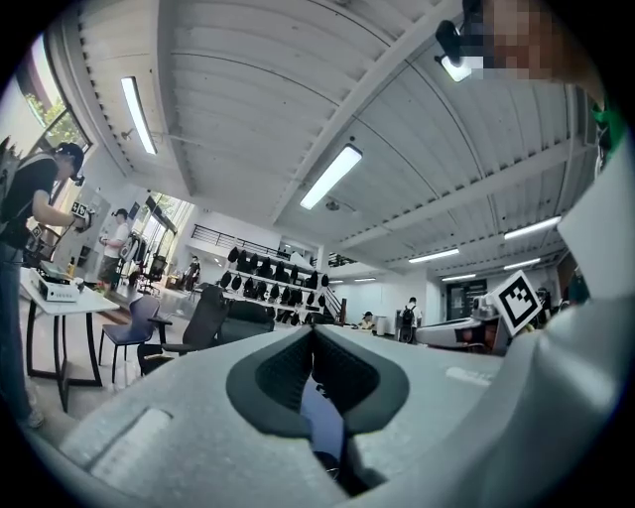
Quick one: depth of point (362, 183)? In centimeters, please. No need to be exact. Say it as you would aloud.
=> Two hundred four centimetres.
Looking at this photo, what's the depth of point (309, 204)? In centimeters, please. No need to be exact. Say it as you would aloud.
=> Two hundred sixteen centimetres.
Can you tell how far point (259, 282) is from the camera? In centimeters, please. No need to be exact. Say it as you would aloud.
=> Two hundred fifty-one centimetres.
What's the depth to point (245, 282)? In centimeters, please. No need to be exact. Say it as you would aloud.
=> Two hundred forty centimetres.
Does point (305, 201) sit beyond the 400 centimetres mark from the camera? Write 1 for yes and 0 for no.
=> 0
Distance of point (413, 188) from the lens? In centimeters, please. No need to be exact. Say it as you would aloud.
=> One hundred eighty-nine centimetres.
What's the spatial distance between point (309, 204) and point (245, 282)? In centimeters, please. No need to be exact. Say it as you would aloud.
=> One hundred sixty-five centimetres.
